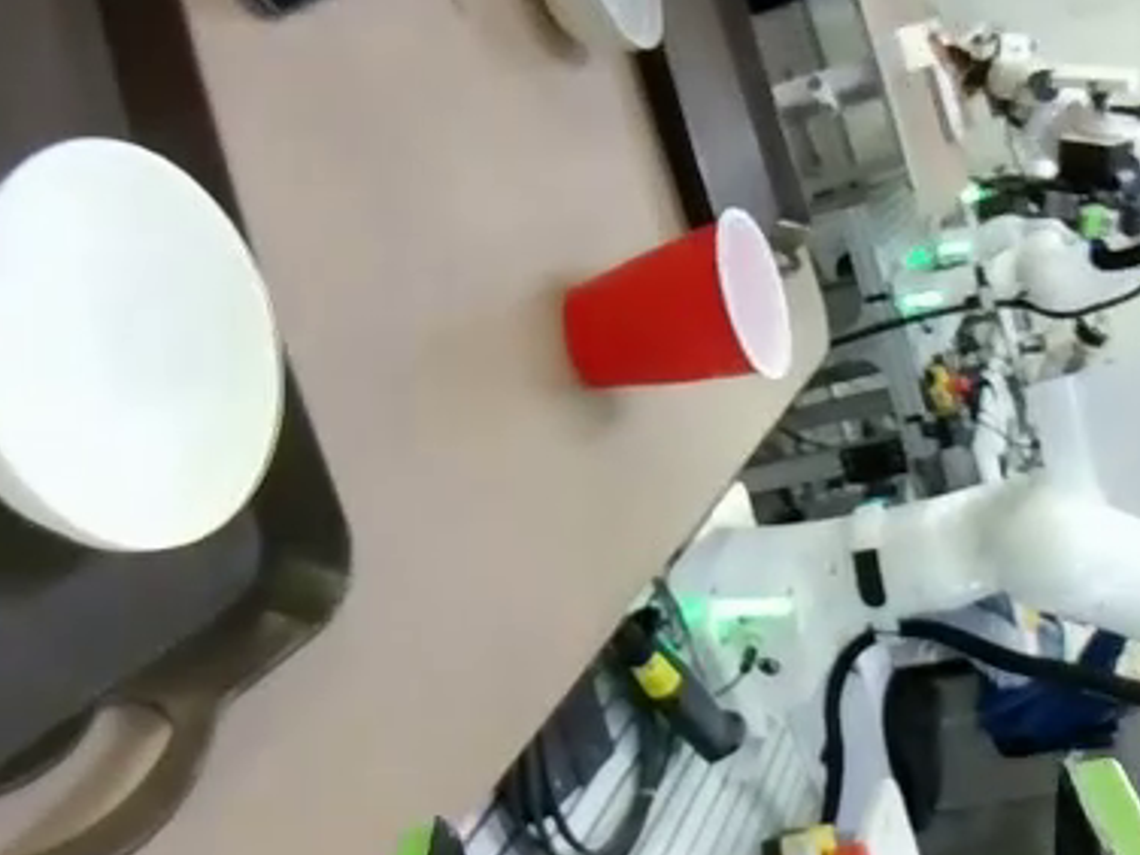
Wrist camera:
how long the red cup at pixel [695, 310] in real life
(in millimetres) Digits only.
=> 134
